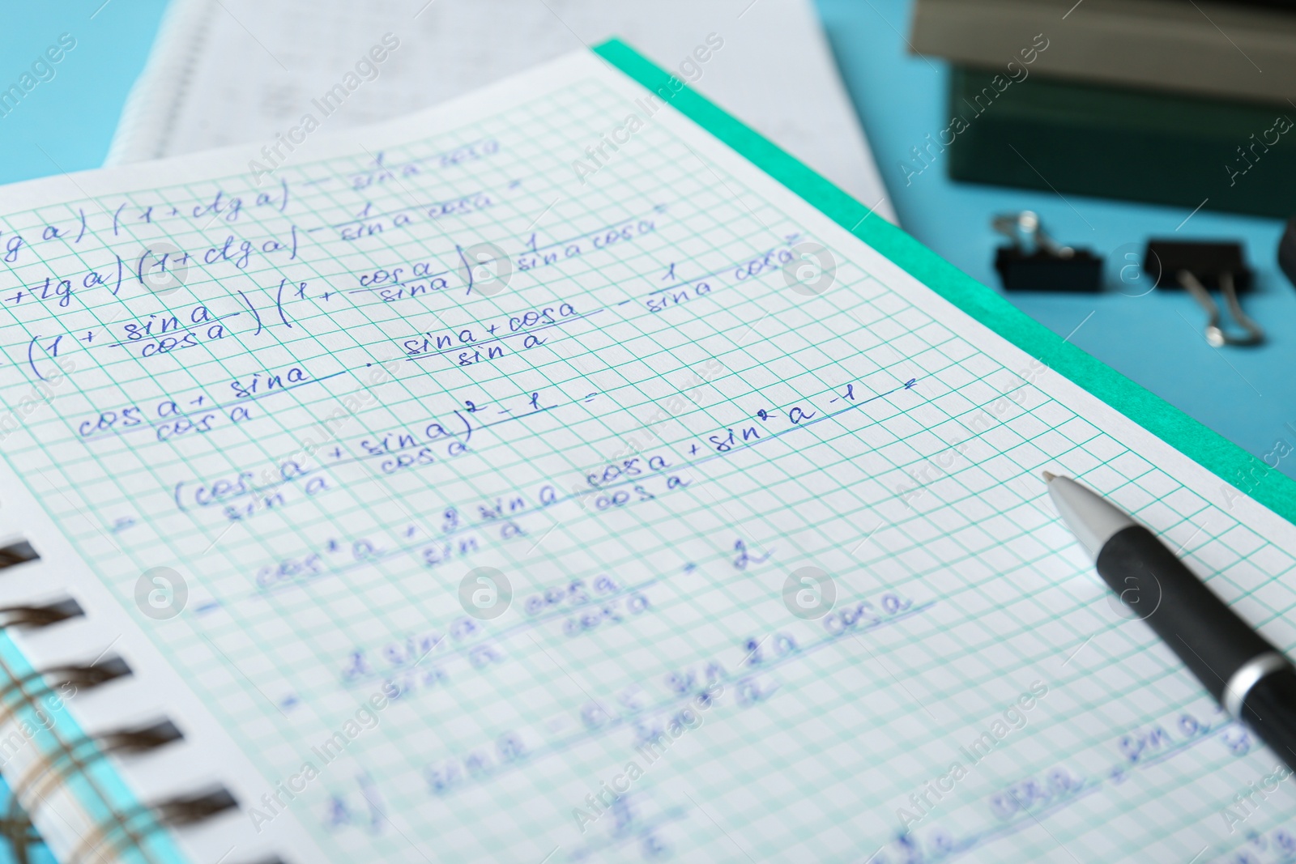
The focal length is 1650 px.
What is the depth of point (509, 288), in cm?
29.3
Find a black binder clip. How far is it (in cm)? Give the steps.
Pixel: (1204, 278)
Edges: (1150, 240), (1264, 338)
Span in pixels = √((1264 − 1150)² + (338 − 240)²) = 150 px
True span ≈ 3.1 cm
Depth = focal length × true span ÷ span in pixels = 1650 × 3.1 ÷ 150 = 34.1 cm
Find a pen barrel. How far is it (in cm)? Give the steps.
Pixel: (1178, 608)
Edges: (1110, 539), (1241, 667)
Span in pixels = √((1241 − 1110)² + (667 − 539)²) = 183 px
True span ≈ 2.7 cm
Depth = focal length × true span ÷ span in pixels = 1650 × 2.7 ÷ 183 = 24.3 cm
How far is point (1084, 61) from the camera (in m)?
0.349
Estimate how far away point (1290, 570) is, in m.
0.253
